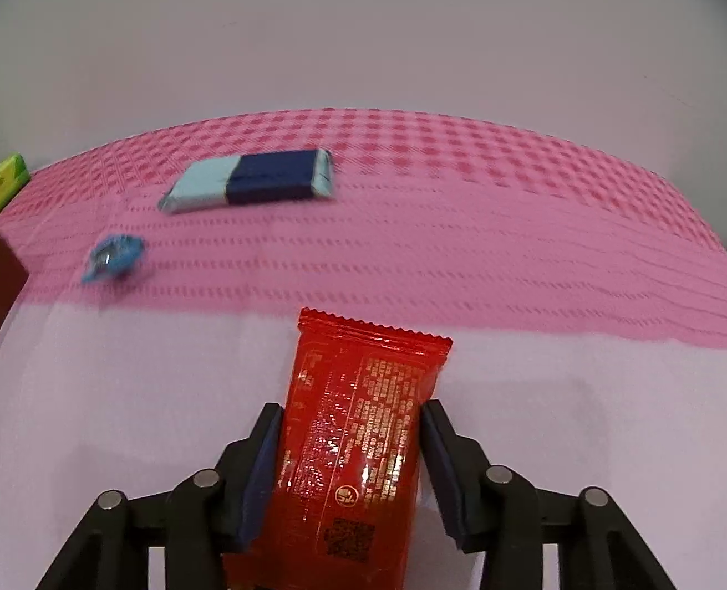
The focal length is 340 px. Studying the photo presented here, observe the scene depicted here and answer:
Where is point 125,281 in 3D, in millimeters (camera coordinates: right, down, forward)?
(-145, -12, 173)

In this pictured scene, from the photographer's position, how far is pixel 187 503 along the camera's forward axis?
5.6 cm

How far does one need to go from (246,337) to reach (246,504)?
0.09 metres

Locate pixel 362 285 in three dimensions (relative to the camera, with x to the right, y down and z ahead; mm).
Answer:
(0, -5, 169)

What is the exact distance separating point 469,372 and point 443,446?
0.194 ft

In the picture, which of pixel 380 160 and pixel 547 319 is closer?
pixel 547 319

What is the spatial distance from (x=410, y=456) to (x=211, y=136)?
1.183 ft

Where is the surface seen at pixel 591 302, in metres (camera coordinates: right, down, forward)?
(0.131, 0.001, 0.165)

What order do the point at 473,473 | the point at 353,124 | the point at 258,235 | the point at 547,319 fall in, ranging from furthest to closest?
the point at 353,124 > the point at 258,235 > the point at 547,319 > the point at 473,473

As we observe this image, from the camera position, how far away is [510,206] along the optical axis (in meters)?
0.22

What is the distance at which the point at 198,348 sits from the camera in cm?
14.3

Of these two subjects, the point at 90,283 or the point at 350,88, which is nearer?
the point at 90,283

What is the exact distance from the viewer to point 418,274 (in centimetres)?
17.4

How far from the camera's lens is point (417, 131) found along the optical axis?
0.30 m

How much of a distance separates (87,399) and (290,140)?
0.26m

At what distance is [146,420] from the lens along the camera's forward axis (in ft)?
0.39

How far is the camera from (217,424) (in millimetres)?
120

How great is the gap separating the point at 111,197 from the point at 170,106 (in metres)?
0.18

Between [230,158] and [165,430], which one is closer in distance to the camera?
[165,430]

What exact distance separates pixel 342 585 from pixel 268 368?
0.300ft

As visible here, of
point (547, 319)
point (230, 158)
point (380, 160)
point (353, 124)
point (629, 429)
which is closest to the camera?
point (629, 429)

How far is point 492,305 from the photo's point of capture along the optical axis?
162 millimetres

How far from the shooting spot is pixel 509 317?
157 mm
